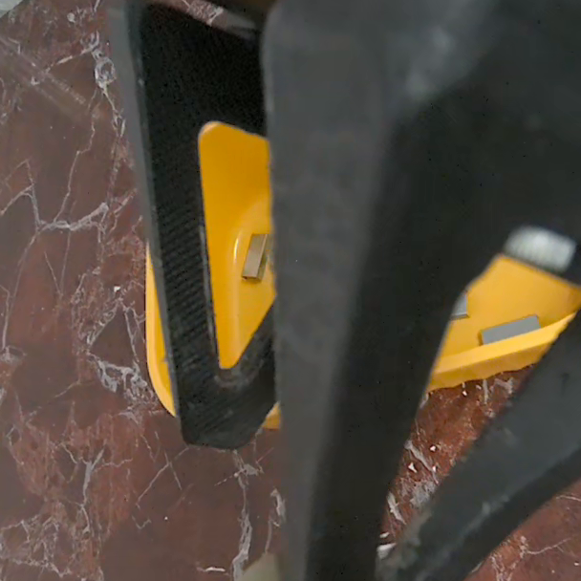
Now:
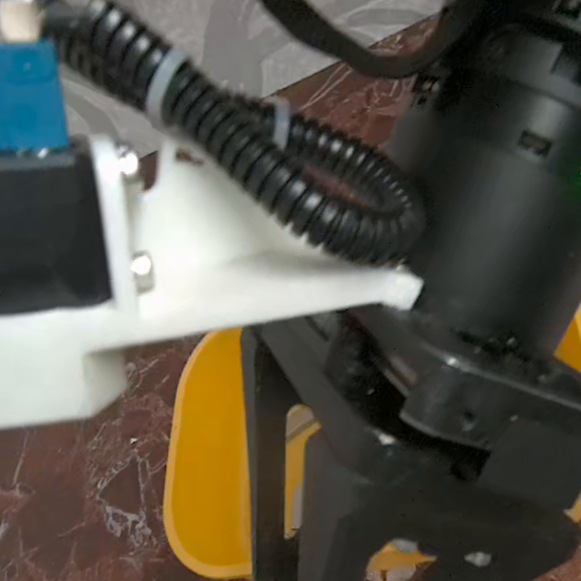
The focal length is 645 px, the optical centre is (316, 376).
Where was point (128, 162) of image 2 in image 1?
moved
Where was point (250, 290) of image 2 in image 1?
moved
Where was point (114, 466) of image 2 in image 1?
[100, 319]
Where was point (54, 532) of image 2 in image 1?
[51, 393]
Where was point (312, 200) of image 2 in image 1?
moved
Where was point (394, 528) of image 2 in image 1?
moved
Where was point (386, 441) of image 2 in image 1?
moved
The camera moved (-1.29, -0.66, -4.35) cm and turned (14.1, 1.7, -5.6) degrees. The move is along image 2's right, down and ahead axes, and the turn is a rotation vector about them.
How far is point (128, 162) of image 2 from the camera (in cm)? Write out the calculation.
In image 1: it moved, so can't triangulate
Estimated depth ~ 10.5 cm
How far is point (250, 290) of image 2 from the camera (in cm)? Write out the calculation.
In image 1: it moved, so can't triangulate
Estimated depth ~ 11.6 cm
